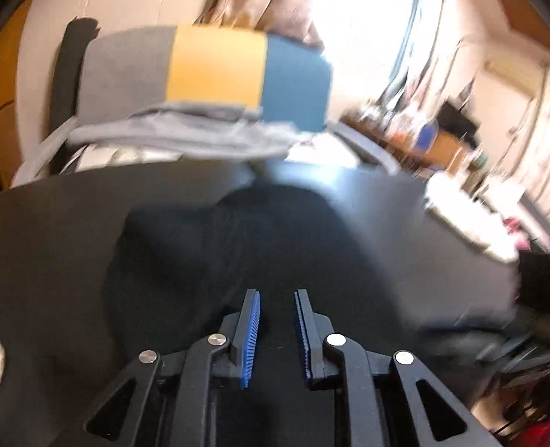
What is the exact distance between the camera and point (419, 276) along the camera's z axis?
0.28m

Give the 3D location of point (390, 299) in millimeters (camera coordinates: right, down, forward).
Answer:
(137, 88, 234)

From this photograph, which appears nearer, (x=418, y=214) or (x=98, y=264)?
(x=98, y=264)

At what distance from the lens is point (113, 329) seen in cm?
13.6

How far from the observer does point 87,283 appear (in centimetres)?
15.9

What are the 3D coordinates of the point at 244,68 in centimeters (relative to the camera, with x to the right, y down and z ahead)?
(-12.1, -61.9, 75.1)

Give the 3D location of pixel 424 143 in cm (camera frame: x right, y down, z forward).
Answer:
(133.1, -73.3, 163.6)

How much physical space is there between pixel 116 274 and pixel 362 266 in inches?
10.85

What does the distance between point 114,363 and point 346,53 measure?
1670 mm

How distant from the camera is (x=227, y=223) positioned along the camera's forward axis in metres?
0.27

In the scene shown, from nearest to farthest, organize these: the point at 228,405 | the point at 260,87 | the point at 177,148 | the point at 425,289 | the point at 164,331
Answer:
the point at 228,405, the point at 164,331, the point at 425,289, the point at 177,148, the point at 260,87

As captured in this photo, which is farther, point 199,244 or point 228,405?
point 199,244

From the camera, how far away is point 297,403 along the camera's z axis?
13.1 centimetres

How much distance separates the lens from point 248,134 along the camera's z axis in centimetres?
73.0

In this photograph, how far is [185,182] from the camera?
1.044 feet

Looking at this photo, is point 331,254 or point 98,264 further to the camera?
point 331,254

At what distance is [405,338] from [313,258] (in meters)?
0.14

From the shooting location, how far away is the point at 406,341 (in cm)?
18.9

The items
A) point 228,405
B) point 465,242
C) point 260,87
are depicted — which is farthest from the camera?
point 260,87

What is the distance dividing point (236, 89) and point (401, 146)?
0.95 meters

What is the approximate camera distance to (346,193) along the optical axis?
41.1 centimetres

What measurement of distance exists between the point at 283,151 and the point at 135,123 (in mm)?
485

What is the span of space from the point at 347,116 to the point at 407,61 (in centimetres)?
74.5
